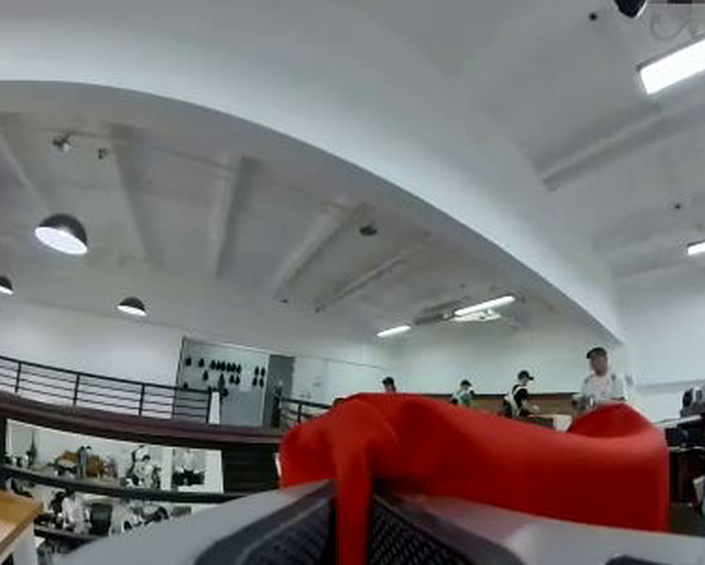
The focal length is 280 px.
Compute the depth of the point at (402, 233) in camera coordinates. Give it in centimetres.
Its depth is about 466.4 centimetres.
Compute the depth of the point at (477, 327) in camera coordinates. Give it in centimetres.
Its depth is about 661.3 centimetres.
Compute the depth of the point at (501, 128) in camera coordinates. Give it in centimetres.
Its depth is about 271.9 centimetres.
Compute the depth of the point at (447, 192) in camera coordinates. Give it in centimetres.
Its depth is about 174.7 centimetres.
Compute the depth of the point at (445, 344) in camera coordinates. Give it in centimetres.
Its depth is about 703.0 centimetres.
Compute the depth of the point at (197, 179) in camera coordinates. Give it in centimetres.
Its depth is about 377.5 centimetres.
